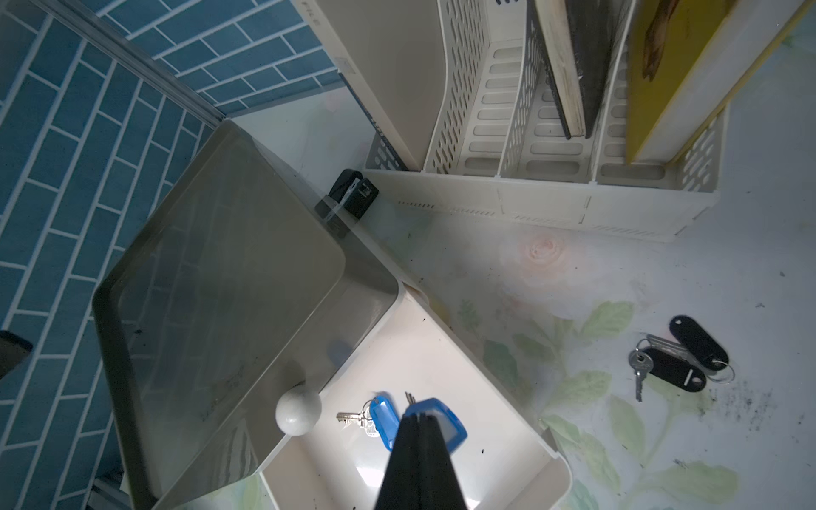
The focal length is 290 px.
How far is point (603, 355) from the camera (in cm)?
28.7
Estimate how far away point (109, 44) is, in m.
0.52
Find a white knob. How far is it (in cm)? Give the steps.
Pixel: (298, 408)
Opposite edges: (278, 401), (317, 421)
Apparent span = sqrt((317 - 278)**2 + (421 - 401)**2) = 44 px
Real span ~ 2.8 cm
Depth = focal length * real span / apparent span = 290 * 2.8 / 44 = 18.5 cm
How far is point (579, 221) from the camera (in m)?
0.30
